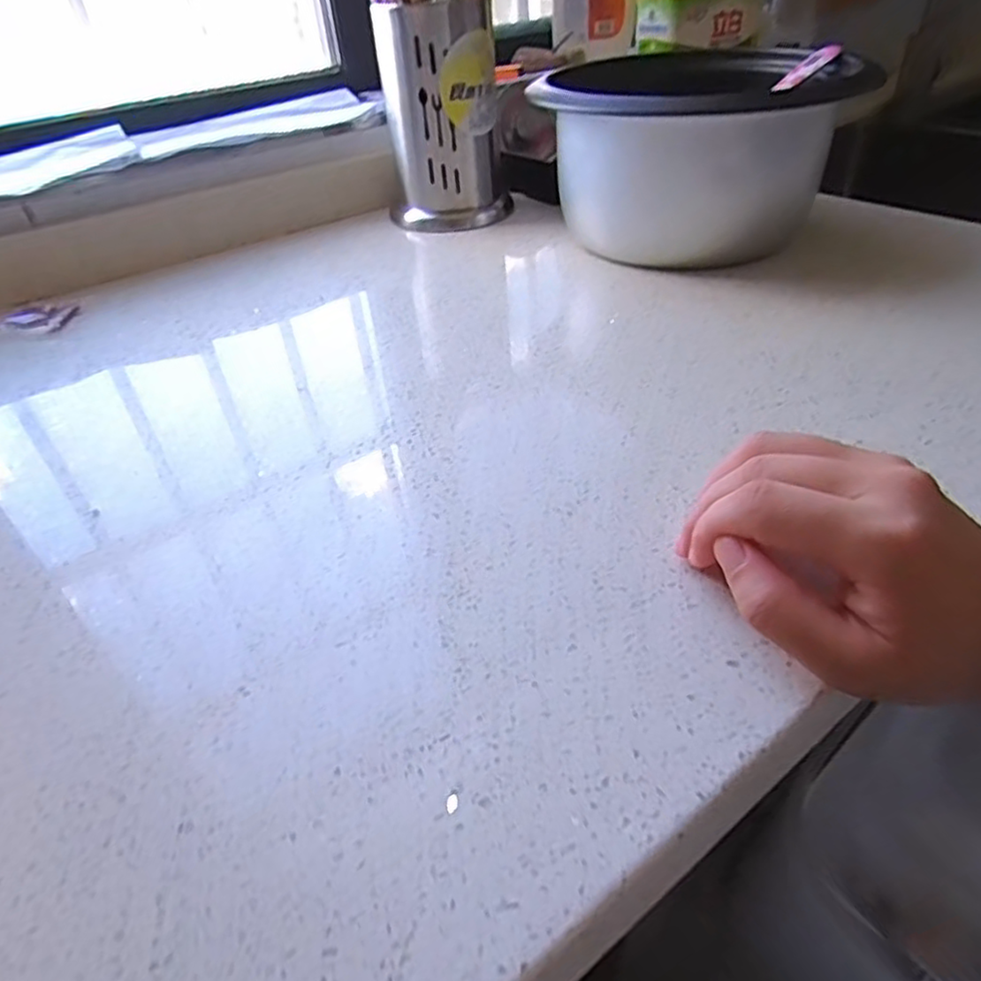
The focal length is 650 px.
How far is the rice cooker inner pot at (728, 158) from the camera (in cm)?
52.0
